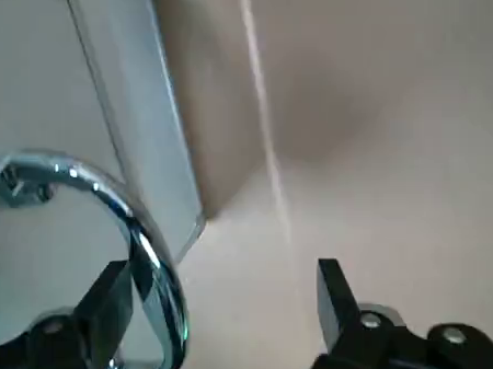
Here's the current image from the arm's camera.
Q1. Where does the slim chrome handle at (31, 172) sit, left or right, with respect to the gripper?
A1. left

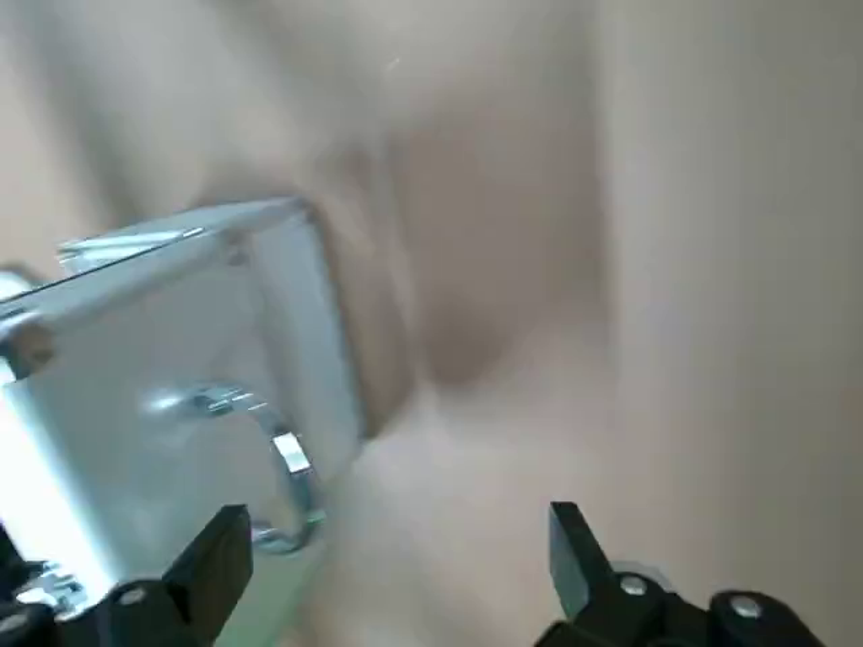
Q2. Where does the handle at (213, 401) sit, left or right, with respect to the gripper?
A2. left

